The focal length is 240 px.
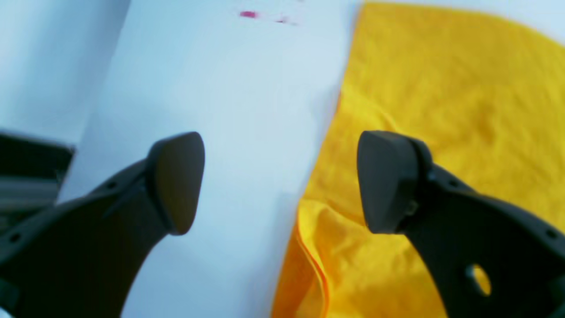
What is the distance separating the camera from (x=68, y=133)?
31.6 cm

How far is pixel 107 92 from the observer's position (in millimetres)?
313

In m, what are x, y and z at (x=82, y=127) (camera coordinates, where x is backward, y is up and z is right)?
(-0.312, 0.044, -0.269)

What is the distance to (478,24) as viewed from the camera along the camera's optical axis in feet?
0.805

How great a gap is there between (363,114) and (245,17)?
0.617ft

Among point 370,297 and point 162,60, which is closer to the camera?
point 370,297

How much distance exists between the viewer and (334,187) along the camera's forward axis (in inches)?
9.55

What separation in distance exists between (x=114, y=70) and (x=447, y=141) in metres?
0.411

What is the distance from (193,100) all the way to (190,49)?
7.0 centimetres

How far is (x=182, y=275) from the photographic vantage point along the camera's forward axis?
9.91 inches

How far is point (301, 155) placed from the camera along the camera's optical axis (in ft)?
0.833

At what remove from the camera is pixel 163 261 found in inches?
10.14

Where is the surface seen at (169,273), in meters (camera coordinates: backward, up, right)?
(-0.254, -0.119, -0.125)

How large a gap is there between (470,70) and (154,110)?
1.166 ft

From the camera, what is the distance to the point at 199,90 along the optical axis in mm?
288

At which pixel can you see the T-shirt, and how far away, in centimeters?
[441,88], 24.3 centimeters
